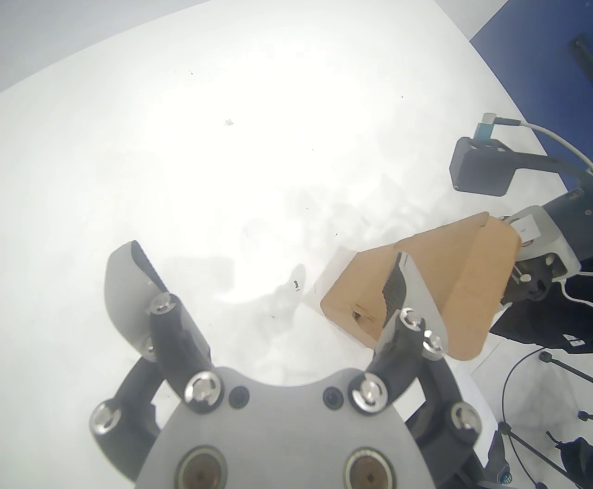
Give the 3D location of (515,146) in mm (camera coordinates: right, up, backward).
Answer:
(389, 168, -347)

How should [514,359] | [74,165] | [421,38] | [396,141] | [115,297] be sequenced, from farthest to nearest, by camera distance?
[514,359], [421,38], [396,141], [74,165], [115,297]

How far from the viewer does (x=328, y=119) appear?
11.39 inches

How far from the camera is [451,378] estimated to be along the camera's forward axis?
0.236 ft

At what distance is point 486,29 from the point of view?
39.1 centimetres

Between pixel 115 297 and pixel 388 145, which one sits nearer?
pixel 115 297

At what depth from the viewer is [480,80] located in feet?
1.165

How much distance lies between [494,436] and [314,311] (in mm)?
926

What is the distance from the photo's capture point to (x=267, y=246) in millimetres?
253

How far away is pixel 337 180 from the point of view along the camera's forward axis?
27.9cm

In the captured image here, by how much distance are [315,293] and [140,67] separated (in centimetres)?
34.6

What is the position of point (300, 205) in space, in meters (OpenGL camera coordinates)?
(0.015, 0.046, -0.266)

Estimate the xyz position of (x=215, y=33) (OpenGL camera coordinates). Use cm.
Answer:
(-9.7, 28.0, -27.6)

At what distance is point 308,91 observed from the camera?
290 mm

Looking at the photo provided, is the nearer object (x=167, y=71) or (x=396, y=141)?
(x=167, y=71)

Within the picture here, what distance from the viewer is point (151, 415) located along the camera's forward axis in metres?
0.072

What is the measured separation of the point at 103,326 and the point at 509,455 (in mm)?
1908

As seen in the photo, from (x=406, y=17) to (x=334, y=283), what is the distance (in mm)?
464

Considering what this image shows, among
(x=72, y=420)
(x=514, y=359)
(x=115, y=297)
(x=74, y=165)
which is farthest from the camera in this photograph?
(x=514, y=359)

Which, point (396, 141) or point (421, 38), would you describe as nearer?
point (396, 141)

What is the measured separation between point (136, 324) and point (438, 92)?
0.470m

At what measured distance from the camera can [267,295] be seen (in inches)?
9.64
